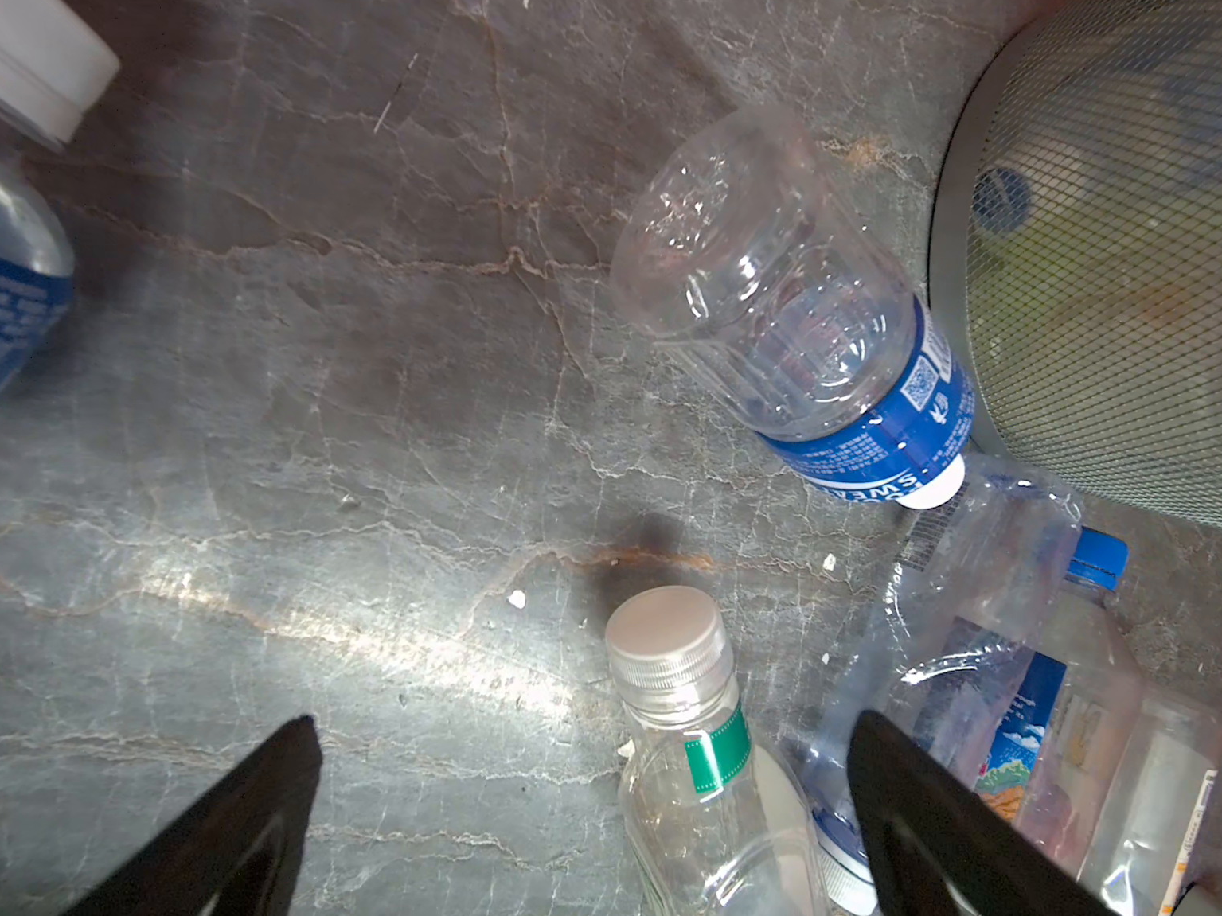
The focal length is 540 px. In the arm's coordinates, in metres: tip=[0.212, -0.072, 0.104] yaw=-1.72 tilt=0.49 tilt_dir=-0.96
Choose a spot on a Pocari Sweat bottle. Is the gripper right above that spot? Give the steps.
Pocari Sweat bottle: at (756, 281)
Where the gripper would land: (482, 559)
Gap right in the image: about 0.054 m
Gap up in the image: about 0.080 m
Image right, in the arm's axes = (cos(yaw), sin(yaw)) = (cos(-1.72), sin(-1.72)) = (-0.149, -0.989)
Image up, in the arm's axes = (-sin(yaw), cos(yaw)) = (0.989, -0.149)
Move = gap right * image right + gap up * image up = 0.054 * (-0.149, -0.989) + 0.080 * (0.989, -0.149) = (0.071, -0.065) m
Goal = tip + move = (0.212, -0.072) + (0.071, -0.065) = (0.283, -0.137) m
Length of the move = sqrt(0.071^2 + (-0.065)^2) = 0.096 m
Lined up (within 0.02 m)? 0.096 >= 0.02, so no
